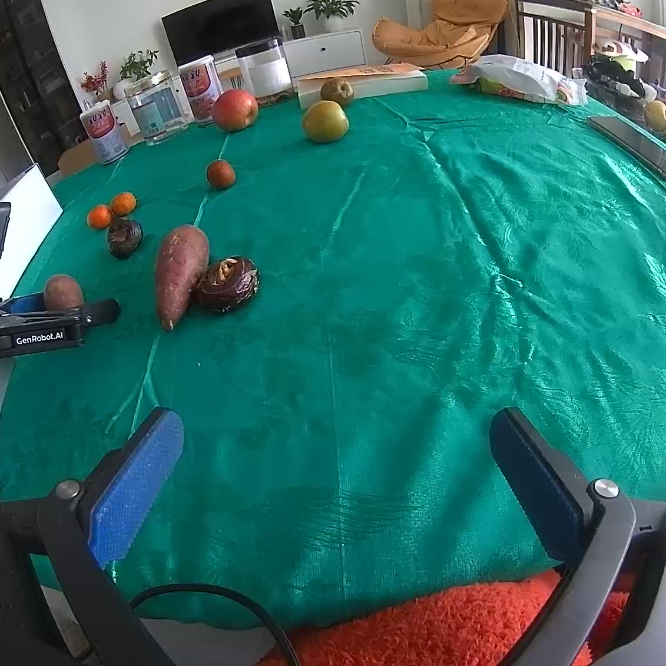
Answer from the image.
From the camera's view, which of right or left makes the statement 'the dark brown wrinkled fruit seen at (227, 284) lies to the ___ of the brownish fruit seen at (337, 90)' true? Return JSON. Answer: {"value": "left"}
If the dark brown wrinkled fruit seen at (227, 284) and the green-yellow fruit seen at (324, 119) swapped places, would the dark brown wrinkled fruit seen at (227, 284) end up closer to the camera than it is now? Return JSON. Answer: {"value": "no"}
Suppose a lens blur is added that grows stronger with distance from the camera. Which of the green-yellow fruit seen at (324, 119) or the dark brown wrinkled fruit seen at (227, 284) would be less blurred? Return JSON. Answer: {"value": "the dark brown wrinkled fruit"}
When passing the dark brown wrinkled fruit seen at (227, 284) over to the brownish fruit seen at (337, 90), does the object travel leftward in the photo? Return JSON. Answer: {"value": "no"}
